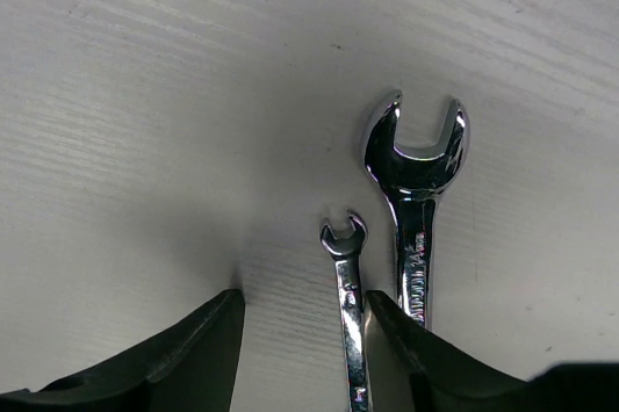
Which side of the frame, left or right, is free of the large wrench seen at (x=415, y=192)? left
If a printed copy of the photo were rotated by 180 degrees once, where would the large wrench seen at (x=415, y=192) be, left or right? left
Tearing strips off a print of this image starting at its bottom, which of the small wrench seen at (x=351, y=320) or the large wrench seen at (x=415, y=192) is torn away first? the small wrench
